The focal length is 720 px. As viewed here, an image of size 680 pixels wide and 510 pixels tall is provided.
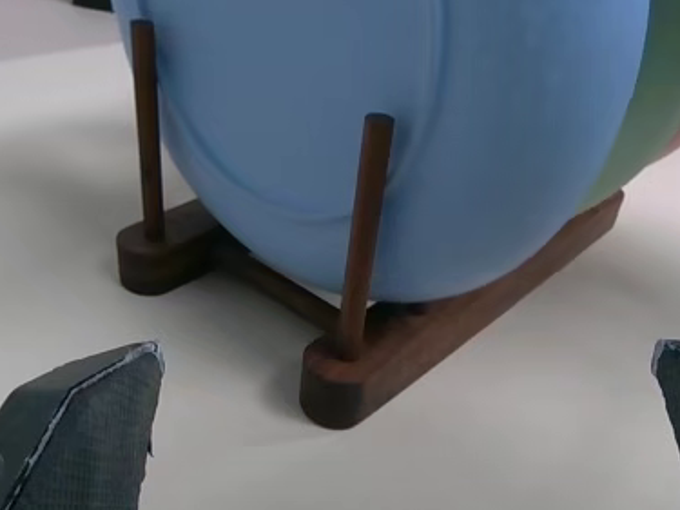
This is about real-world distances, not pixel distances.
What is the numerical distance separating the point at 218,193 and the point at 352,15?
0.087m

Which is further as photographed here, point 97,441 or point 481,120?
point 481,120

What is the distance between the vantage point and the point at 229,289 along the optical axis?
0.910ft

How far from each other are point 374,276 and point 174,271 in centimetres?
9.0

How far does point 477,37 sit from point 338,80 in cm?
4.3

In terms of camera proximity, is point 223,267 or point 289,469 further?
point 223,267

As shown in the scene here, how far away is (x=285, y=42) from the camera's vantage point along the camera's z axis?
203 millimetres

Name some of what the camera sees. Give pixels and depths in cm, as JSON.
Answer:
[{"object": "blue plate", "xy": [379, 68], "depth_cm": 18.5}]

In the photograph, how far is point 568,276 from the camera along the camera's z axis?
313mm

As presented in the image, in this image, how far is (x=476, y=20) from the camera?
0.165m

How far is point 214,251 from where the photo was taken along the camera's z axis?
0.924ft

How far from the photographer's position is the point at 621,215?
14.41 inches

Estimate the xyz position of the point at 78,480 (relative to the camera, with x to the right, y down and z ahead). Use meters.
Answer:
(-0.027, 0.023, 0.072)

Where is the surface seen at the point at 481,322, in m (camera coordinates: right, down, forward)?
(0.053, 0.025, 0.270)

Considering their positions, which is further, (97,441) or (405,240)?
(405,240)

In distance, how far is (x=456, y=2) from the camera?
0.540 feet

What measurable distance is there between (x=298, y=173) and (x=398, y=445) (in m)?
0.088

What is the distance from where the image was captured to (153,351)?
0.100m
